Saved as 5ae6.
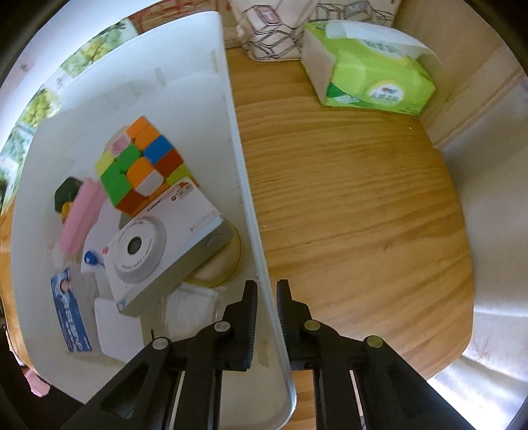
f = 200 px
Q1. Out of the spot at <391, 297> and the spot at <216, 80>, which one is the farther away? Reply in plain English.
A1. It's the spot at <216, 80>.

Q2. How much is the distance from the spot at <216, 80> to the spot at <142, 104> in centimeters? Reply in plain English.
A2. It's about 10.6 centimeters.

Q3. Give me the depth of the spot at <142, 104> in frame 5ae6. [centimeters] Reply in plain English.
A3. Looks like 19.6 centimeters.

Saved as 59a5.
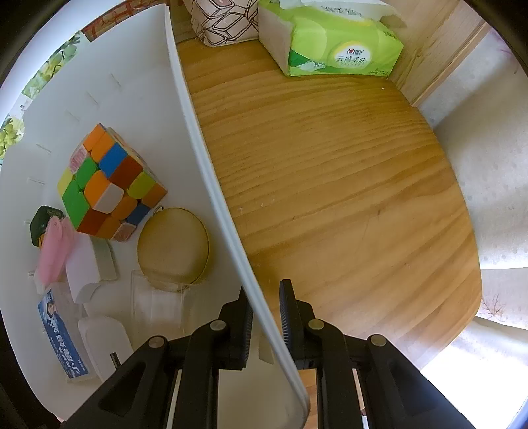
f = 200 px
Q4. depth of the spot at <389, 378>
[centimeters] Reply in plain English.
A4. Around 4.5 centimeters.

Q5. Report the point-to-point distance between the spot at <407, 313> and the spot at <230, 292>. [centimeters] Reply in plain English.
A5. Somewhere around 16.7 centimeters.

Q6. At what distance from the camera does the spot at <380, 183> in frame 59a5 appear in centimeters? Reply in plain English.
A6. Close to 16.1 centimeters.

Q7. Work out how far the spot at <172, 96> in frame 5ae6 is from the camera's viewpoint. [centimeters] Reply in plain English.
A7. Its depth is about 19.6 centimeters.

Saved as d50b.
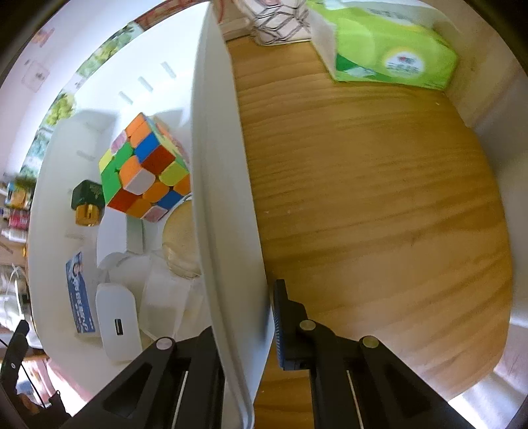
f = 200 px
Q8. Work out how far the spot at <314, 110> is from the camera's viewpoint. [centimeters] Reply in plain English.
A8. 15.5 centimeters or so.

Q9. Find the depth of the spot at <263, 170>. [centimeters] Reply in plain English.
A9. 15.7 centimeters.

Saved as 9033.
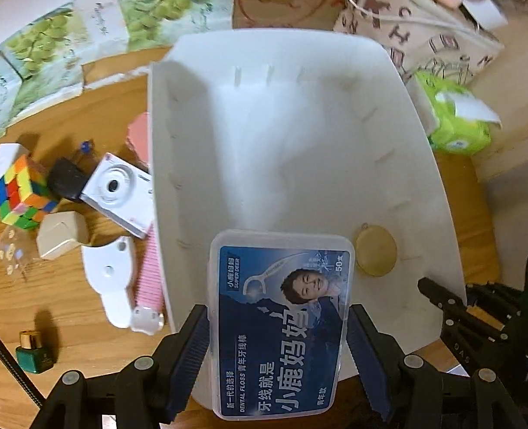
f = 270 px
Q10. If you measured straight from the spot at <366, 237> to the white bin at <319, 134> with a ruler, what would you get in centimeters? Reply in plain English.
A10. roughly 12.6 centimeters

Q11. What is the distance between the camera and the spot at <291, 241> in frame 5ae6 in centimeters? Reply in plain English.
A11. It's about 18.4 centimeters away.

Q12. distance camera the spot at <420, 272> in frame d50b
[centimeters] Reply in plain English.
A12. It's about 12.3 centimeters away.

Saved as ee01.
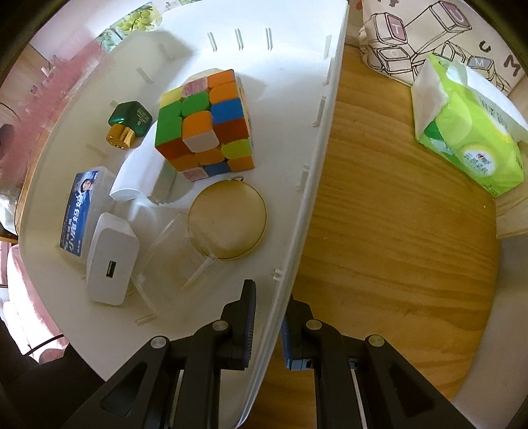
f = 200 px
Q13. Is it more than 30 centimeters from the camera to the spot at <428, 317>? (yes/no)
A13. no

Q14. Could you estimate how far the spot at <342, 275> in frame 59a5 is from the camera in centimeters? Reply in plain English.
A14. It's 15.3 centimeters away.

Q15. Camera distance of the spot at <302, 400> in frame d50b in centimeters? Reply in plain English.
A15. Roughly 12.5 centimeters from the viewpoint.

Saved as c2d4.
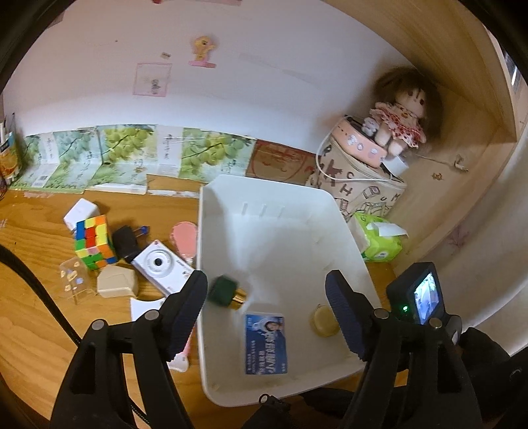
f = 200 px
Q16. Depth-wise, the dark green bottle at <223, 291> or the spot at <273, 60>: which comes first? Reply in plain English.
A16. Closer: the dark green bottle at <223, 291>

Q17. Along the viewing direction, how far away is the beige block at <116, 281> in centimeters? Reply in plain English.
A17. The beige block at <116, 281> sits about 20.7 centimeters away.

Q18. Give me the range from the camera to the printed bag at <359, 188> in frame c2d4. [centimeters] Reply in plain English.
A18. 36.9 centimeters.

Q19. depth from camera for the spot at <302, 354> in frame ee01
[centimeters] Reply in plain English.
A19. Looks like 6.9 centimeters.

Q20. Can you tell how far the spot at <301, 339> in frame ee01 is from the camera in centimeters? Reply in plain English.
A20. That's 7.7 centimeters.

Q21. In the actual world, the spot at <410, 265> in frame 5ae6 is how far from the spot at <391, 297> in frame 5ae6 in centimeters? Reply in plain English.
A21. About 4.1 centimeters apart.

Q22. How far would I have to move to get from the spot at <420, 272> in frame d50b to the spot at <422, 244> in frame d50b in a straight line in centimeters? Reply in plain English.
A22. Around 2.2 centimeters.

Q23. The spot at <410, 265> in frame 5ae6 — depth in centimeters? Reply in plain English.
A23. Estimated at 17.6 centimeters.

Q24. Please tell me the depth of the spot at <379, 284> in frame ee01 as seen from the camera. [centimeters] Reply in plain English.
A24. Depth: 13.8 centimeters.

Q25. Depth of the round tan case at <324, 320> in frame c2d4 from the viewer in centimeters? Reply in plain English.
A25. I'd estimate 27.4 centimeters.

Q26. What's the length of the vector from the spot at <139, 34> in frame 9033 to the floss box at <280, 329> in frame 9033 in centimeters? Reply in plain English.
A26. roughly 41.8 centimeters

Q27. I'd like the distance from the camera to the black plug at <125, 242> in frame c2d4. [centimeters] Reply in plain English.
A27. The depth is 24.9 centimeters.

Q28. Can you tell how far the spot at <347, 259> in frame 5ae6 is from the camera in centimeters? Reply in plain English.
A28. It's 17.9 centimeters away.

